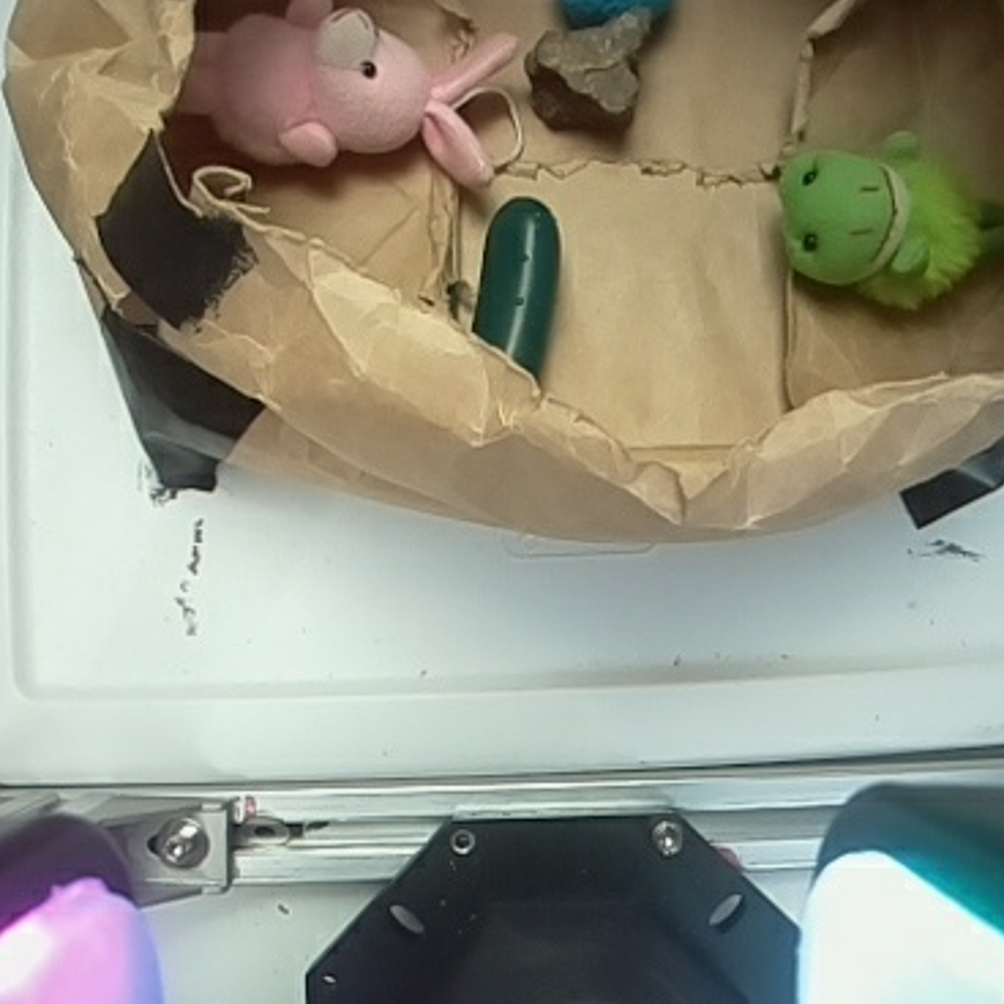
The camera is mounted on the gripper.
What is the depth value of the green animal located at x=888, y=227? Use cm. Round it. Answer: 24 centimetres
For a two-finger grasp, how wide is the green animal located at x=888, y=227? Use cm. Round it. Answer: 6 centimetres
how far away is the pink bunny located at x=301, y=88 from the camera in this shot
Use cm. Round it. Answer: 26 centimetres
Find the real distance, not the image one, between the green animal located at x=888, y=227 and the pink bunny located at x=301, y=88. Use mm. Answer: 173 millimetres
